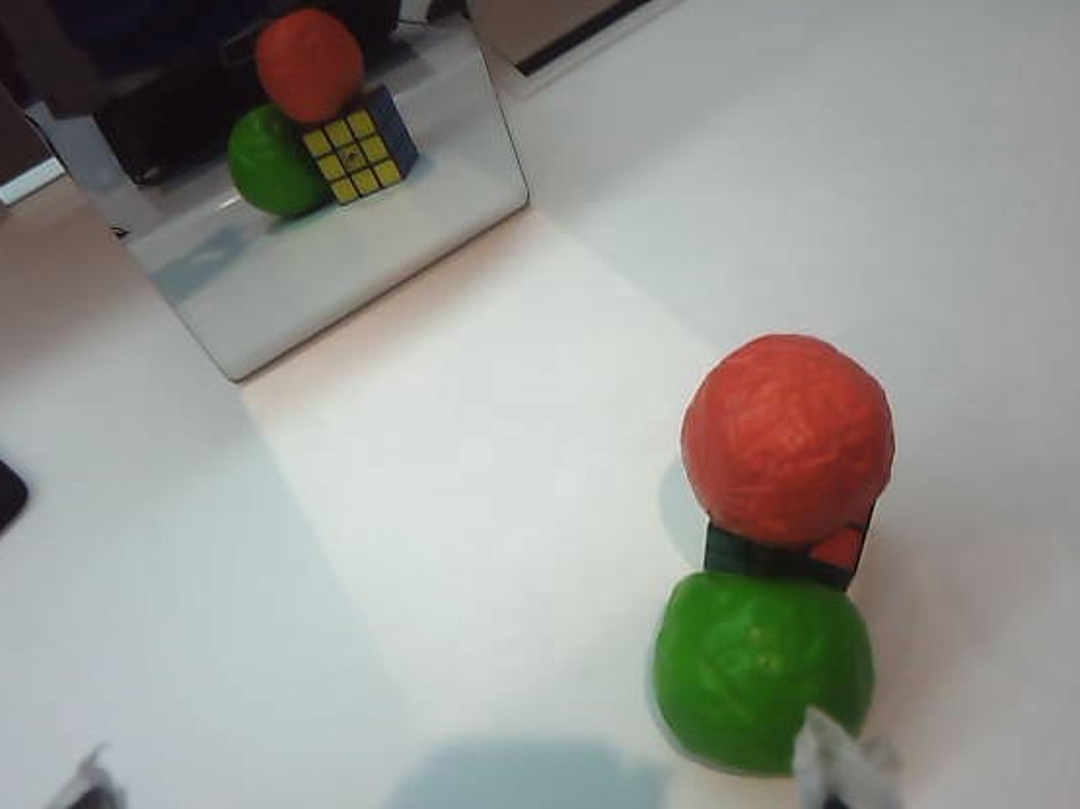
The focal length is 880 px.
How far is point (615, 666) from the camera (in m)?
0.387
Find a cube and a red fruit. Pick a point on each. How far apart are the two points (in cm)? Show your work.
Cube: pixel (364, 154), depth ~ 44.1 cm
Red fruit: pixel (789, 442), depth ~ 28.4 cm
Gap in the image plane ~ 22.3 cm
Depth gap = 44.1 - 28.4 = 15.7 cm
Distance = sqrt(gap in the image plane**2 + depth gap**2) = sqrt(22.3**2 + 15.7**2) = 27.3 cm
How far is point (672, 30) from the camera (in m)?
0.554
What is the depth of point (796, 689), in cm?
29.9
